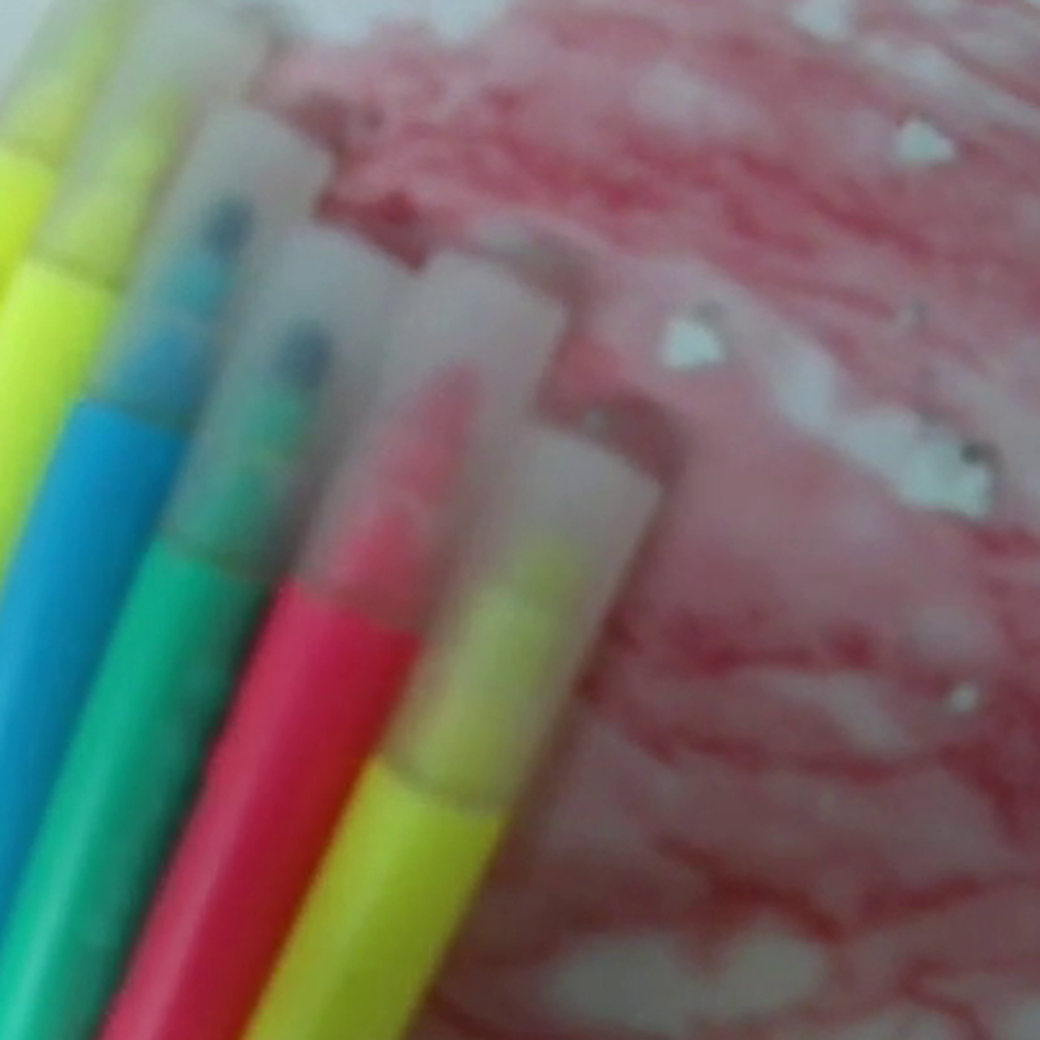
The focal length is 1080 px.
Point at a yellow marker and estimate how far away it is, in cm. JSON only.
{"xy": [199, 62], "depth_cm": 11.0}
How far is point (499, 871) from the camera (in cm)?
11.2
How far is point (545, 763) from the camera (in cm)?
11.1
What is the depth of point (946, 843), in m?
0.101
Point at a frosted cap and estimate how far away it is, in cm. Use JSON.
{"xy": [299, 376], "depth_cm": 10.4}
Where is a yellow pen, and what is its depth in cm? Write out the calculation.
Pixel: (568, 517)
Edge pixels: (325, 859), (459, 923)
Apparent size = sqrt((459 - 325)^2 + (923 - 859)^2) = 148 px
Actual size ≈ 1.5 cm
Depth = focal length * actual size / apparent size = 1080 * 1.5 / 148 = 10.9 cm
